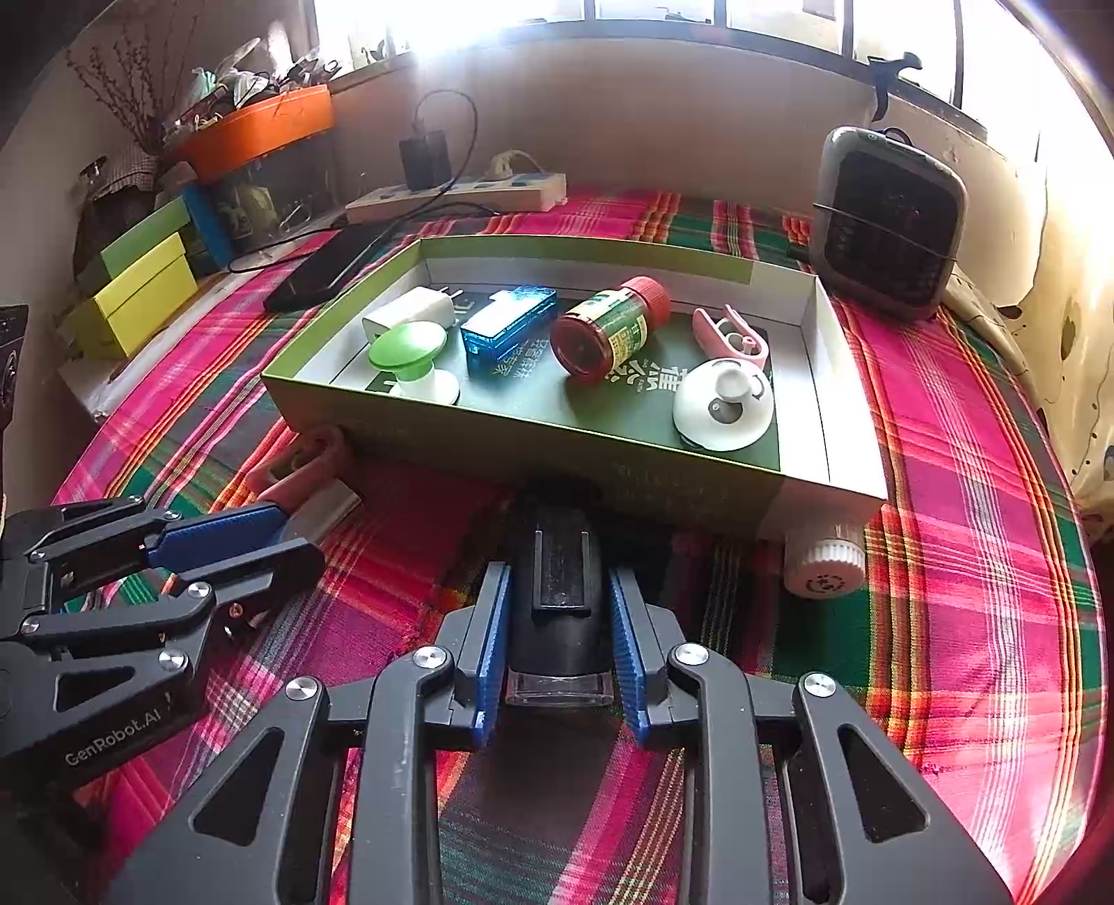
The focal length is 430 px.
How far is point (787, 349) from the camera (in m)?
0.20
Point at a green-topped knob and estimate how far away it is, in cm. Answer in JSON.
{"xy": [411, 356], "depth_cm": 15.5}
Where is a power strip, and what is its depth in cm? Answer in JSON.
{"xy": [460, 195], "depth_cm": 36.5}
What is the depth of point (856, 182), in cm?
18.8
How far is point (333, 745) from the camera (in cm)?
6.1
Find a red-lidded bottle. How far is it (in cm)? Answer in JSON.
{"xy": [610, 331], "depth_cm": 16.5}
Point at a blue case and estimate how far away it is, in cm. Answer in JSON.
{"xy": [509, 328], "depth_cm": 19.4}
